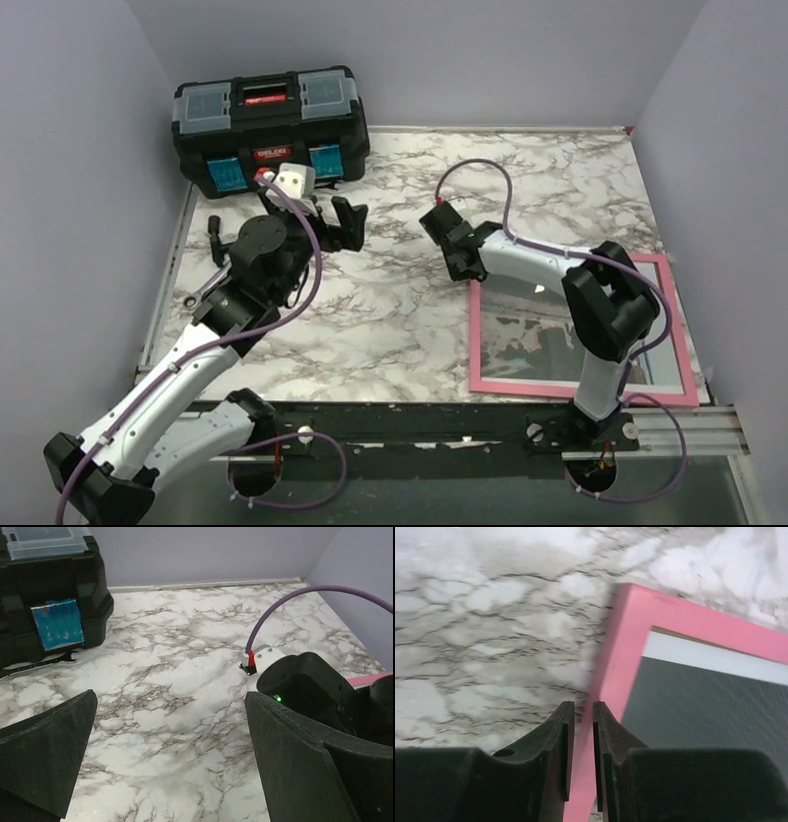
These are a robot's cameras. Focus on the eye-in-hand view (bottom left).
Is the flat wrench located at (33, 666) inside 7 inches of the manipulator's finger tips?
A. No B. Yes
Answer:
A
